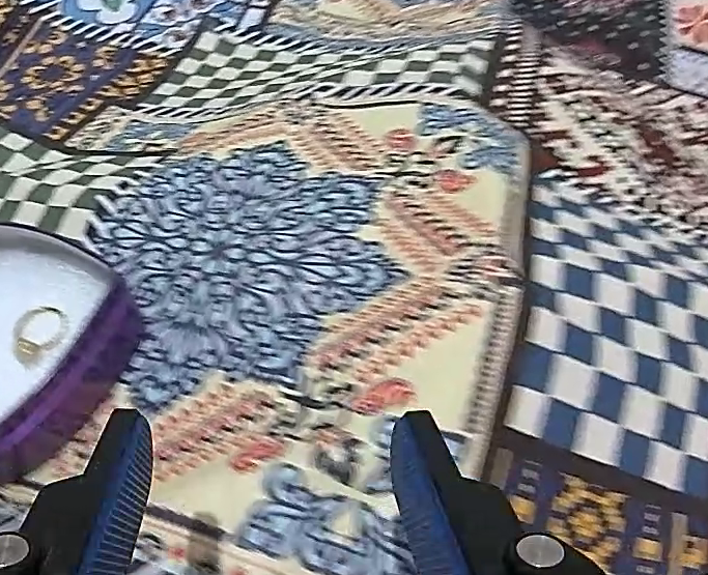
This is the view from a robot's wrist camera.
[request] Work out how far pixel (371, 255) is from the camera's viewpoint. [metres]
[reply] 0.241 m.
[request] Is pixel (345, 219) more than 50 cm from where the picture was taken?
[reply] No.
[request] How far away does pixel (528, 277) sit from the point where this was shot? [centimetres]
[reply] 21.8 cm.
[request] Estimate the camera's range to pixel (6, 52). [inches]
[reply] 14.9 in.
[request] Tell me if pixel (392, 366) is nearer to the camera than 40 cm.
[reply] Yes.
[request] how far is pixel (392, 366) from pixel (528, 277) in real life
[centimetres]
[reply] 6.0 cm.
